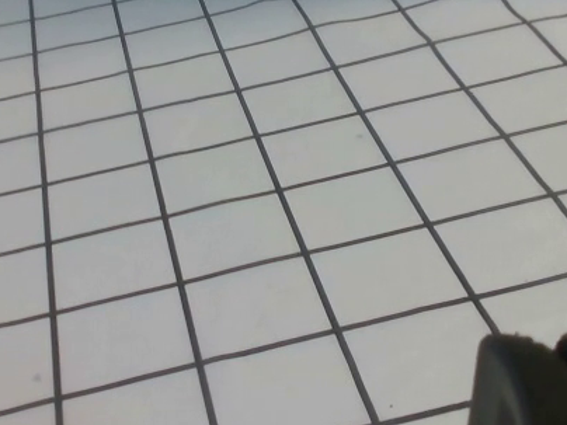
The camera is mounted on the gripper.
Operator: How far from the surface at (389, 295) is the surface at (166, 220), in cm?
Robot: approx. 9.3 cm
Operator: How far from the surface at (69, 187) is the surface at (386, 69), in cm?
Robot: approx. 15.4 cm
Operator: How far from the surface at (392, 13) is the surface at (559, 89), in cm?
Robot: approx. 9.7 cm
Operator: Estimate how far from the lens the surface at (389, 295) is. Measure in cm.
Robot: approx. 29.4 cm
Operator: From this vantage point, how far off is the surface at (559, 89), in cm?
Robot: approx. 37.3 cm
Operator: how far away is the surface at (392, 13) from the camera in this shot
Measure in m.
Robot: approx. 0.431 m
